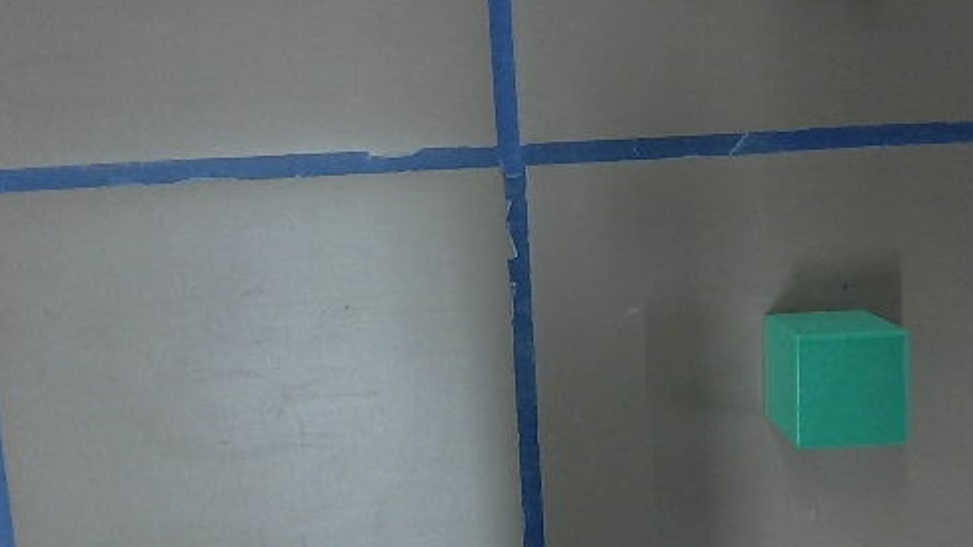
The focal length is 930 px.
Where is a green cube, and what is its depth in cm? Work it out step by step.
Position in the image: (840, 376)
Opposite edges: (764, 379), (910, 379)
Span in the image = 910 - 764 = 146 px
Real span ≈ 6.4 cm
Depth = focal length · real span / span in the image = 930 · 6.4 / 146 = 40.8 cm
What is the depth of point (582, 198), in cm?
41.9
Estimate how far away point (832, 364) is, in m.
0.39
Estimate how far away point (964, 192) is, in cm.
43.3
